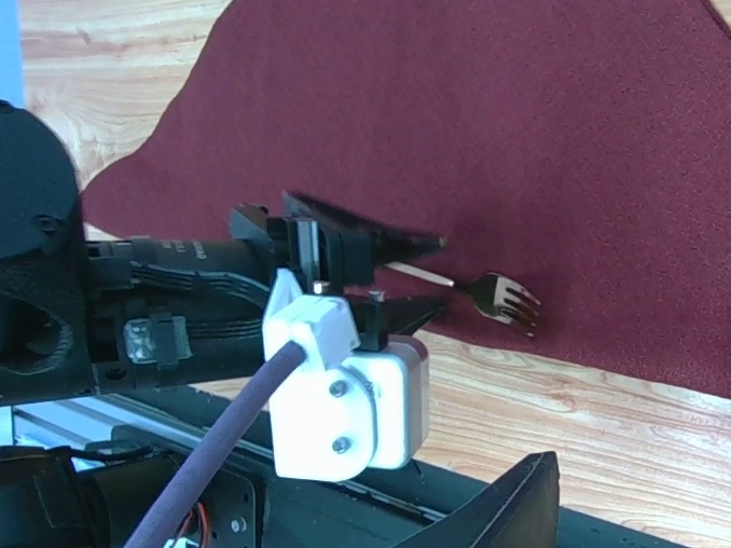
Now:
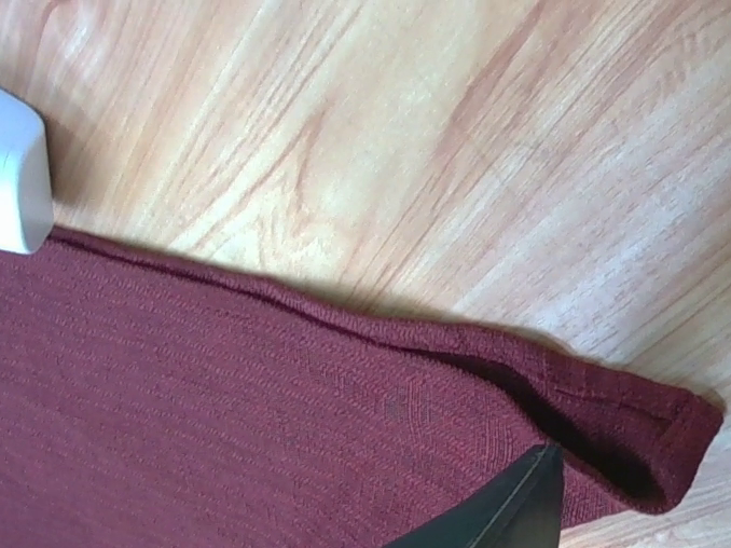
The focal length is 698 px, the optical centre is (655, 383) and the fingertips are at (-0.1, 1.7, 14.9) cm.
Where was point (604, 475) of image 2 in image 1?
out of view
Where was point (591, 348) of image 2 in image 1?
out of view
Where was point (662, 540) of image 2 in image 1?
out of view
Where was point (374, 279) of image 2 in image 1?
out of view
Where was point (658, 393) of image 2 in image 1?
out of view
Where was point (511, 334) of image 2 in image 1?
out of view
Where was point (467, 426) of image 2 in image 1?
out of view
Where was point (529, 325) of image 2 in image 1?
out of view
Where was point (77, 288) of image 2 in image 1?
[711, 78]
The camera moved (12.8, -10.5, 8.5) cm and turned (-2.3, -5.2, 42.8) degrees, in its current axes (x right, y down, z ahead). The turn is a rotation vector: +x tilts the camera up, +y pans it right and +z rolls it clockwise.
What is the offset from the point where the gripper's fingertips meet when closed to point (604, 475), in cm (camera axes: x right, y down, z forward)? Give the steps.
Match in image 1: out of view, so can't triangulate
Depth ≈ 16.6 cm
Right of the camera = (x - centre x) * depth / focal length = (604 - 655) * 16.6 / 698 = -1.2 cm
Down from the camera = (y - centre y) * depth / focal length = (475 - 383) * 16.6 / 698 = 2.2 cm
From the fingertips = (right, down, depth) - fingertips = (-1.2, 2.2, 16.6) - (-0.1, 1.7, 14.9) = (-1.1, 0.5, 1.7) cm
Would closing now pinch that exact spot? maybe
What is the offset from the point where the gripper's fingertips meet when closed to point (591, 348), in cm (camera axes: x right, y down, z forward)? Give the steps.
Match in image 1: out of view, so can't triangulate
Depth ≈ 16.1 cm
Right of the camera = (x - centre x) * depth / focal length = (591 - 655) * 16.1 / 698 = -1.5 cm
Down from the camera = (y - centre y) * depth / focal length = (348 - 383) * 16.1 / 698 = -0.8 cm
From the fingertips = (right, down, depth) - fingertips = (-1.5, -0.8, 16.1) - (-0.1, 1.7, 14.9) = (-1.4, -2.5, 1.2) cm
Would closing now pinch that exact spot? no
